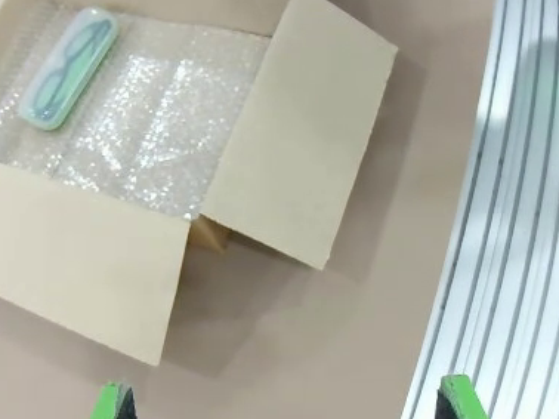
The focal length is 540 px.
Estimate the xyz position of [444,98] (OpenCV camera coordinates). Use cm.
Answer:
(17.4, -11.9, 54.1)

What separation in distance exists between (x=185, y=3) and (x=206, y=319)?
0.349 m

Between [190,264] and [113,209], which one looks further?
[190,264]

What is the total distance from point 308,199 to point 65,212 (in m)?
0.216

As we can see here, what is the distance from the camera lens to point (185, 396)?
478 mm

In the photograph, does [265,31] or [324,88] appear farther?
[265,31]

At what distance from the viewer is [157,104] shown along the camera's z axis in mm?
570

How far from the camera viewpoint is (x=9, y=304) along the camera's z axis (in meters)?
0.532

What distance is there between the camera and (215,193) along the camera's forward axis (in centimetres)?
42.1

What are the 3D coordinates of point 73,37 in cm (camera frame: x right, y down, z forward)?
(-24.8, -21.0, 59.4)

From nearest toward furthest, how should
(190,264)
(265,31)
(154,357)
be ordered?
(154,357), (190,264), (265,31)

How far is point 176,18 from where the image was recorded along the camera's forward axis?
0.600 m

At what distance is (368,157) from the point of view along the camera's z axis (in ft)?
1.738

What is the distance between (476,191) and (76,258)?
0.485 m

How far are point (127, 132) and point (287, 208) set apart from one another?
0.734 feet

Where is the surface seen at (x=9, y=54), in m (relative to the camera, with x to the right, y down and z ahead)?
(-0.336, -0.199, 0.593)

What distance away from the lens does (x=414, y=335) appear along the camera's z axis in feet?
1.536

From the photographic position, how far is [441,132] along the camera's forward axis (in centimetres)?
52.8

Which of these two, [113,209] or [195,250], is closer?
[113,209]

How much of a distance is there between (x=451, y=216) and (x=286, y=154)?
6.90 inches

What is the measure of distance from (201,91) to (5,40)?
0.880 ft

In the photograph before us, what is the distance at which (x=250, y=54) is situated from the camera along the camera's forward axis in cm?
57.6

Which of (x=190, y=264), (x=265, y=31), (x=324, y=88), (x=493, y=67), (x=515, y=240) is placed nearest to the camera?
(x=324, y=88)
